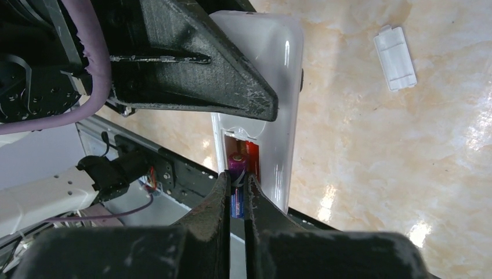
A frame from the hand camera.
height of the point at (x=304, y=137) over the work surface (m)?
roughly 0.000 meters
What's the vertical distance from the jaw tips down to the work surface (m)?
roughly 0.183 meters
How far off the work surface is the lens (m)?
roughly 0.282 meters
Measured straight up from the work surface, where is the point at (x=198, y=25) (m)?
roughly 0.204 meters
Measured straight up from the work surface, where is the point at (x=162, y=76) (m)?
roughly 0.204 meters
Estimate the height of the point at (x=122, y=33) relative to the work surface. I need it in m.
roughly 0.210 meters
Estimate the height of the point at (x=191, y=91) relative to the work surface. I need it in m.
roughly 0.201 meters
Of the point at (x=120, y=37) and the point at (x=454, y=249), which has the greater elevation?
the point at (x=120, y=37)
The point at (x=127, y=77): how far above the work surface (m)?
roughly 0.212 meters
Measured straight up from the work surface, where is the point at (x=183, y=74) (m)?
roughly 0.202 meters
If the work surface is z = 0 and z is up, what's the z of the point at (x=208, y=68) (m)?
roughly 0.200 meters
